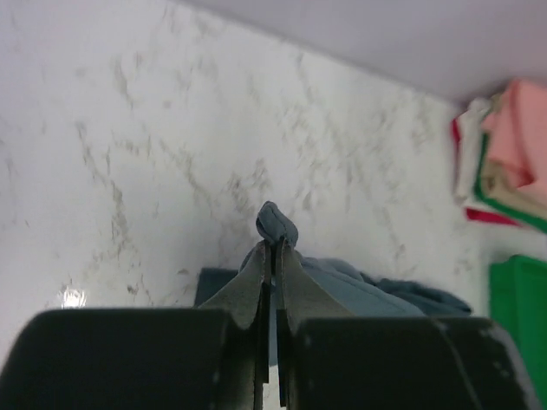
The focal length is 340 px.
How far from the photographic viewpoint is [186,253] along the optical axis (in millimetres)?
437

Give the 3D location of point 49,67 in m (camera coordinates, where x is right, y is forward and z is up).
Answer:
(-0.277, 0.421, 0.171)

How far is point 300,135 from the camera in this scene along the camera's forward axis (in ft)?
1.766

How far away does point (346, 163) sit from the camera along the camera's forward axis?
0.561 m

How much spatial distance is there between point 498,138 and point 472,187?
3.71 inches

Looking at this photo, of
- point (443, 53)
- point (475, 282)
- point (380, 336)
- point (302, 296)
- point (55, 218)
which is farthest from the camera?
point (475, 282)

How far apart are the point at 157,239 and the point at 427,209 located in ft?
1.519

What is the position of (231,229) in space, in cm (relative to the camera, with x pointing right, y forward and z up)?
(-5.8, 46.5, -3.3)

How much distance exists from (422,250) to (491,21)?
369 mm

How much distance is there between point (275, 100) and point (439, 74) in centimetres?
32.4

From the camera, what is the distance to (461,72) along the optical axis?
0.607 m

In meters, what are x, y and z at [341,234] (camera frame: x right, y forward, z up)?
(0.107, 0.529, -0.046)

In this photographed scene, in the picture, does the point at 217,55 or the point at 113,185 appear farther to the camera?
the point at 217,55

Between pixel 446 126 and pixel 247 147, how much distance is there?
428 mm

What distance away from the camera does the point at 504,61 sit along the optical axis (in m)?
0.571

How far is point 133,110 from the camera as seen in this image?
44.9 cm

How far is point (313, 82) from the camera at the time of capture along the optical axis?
1.868 feet

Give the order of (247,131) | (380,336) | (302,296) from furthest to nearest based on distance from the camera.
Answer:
(247,131), (302,296), (380,336)

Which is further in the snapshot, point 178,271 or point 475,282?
point 475,282

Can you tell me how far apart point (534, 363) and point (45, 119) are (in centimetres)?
90.1

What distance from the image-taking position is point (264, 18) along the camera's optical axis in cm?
53.1

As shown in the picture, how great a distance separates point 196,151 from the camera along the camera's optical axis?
0.469 meters

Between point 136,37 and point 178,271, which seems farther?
point 136,37
